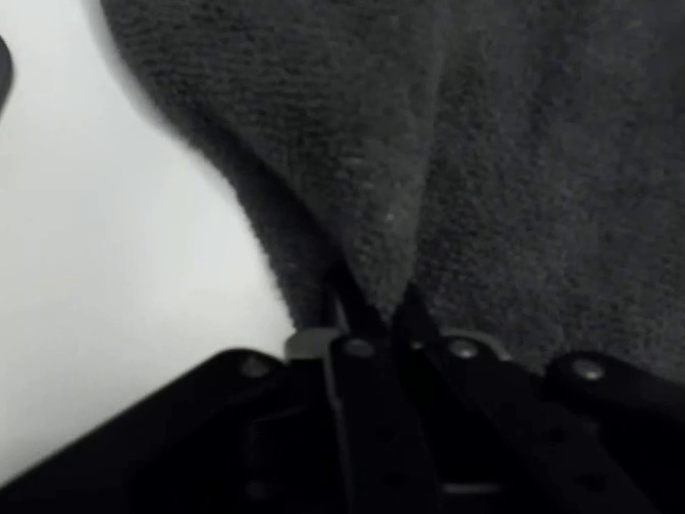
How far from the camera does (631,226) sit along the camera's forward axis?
19.5 cm

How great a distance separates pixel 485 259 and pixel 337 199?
0.040 metres

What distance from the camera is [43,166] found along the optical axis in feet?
0.574

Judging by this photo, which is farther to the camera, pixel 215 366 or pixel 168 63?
pixel 168 63

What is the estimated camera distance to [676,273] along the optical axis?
0.193 meters

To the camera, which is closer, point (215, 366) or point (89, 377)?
point (215, 366)

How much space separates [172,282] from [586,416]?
95 millimetres

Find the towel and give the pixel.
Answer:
(549, 117)

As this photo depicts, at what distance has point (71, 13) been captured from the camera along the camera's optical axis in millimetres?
184

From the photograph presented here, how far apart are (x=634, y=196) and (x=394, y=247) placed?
71mm

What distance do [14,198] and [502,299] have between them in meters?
0.118

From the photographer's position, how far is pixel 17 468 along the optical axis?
16.1 cm

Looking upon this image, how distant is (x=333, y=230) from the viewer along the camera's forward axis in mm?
165

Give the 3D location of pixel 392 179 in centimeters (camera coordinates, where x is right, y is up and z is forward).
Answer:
(1.0, 1.7, 16.6)

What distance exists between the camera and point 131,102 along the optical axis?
0.183 metres

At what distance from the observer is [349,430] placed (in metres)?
0.100

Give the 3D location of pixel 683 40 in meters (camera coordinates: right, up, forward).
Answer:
(0.086, 0.056, 0.208)

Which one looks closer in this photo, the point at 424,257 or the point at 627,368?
the point at 627,368
